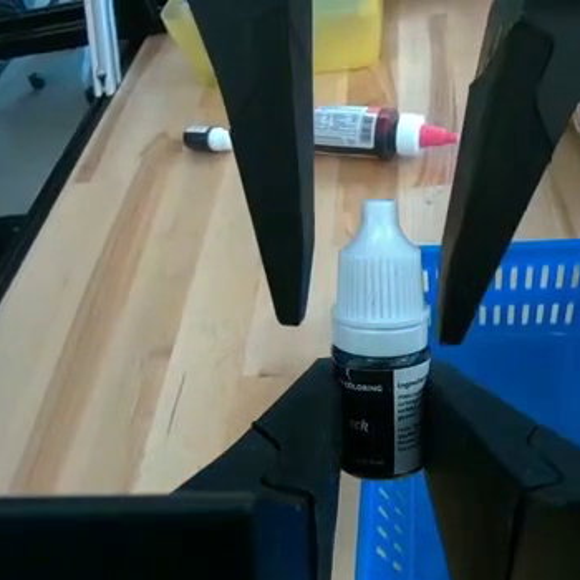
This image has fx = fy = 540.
the white cap located at <380, 305> width (real): 0.5 inches
the white cap located at <380, 305> camera depth: 3.5 inches
the white cap located at <380, 305> real-world length: 1.0 inches
